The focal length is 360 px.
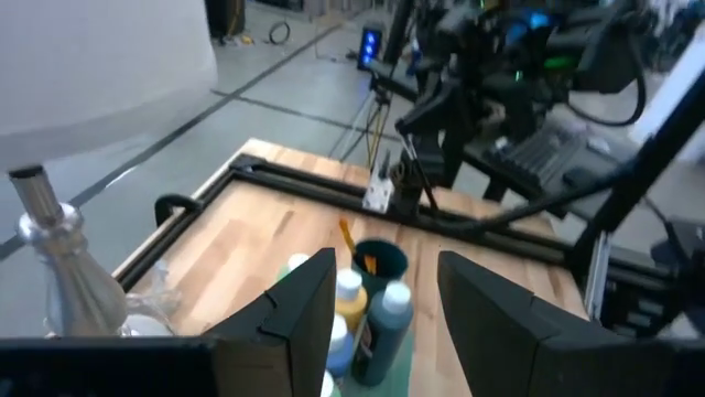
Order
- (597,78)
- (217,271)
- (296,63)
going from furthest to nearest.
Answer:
(296,63) > (217,271) > (597,78)

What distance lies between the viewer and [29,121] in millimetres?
134

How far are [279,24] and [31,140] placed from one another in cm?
534.1

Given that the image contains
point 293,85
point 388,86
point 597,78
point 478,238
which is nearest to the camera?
point 597,78

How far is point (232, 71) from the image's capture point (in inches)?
138.43

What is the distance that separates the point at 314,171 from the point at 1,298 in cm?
142.0

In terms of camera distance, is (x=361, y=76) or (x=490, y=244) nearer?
(x=490, y=244)

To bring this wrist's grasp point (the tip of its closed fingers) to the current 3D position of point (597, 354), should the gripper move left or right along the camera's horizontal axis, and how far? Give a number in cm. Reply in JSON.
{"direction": "right", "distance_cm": 2.1}

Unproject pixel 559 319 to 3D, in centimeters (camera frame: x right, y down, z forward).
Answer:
(3.7, 2.1, 6.4)

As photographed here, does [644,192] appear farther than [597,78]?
Yes

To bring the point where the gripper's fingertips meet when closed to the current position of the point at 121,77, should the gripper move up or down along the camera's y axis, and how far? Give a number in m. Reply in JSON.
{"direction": "up", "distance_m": 0.074}

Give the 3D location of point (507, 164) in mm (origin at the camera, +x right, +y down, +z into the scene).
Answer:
(356, -87, 836)

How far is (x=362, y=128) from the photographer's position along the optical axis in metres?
3.010

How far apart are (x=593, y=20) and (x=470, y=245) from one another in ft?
1.576

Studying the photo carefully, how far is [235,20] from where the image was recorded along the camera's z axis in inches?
163.83

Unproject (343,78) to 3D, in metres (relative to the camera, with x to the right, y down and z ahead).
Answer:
(-0.140, -1.356, 3.935)

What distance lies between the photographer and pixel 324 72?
398.5 cm

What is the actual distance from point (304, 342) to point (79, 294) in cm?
32.8

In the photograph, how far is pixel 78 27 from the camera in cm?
13.9

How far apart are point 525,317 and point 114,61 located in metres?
0.181

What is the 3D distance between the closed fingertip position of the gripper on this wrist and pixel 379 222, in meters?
0.638

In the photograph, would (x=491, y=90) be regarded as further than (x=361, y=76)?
No

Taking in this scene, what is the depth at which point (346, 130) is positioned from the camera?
9.671 feet

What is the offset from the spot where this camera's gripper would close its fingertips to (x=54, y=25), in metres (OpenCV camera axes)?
(-0.123, -0.085, 0.023)

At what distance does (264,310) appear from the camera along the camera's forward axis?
6.8 cm

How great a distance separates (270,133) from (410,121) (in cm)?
243.6

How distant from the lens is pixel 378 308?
0.388m
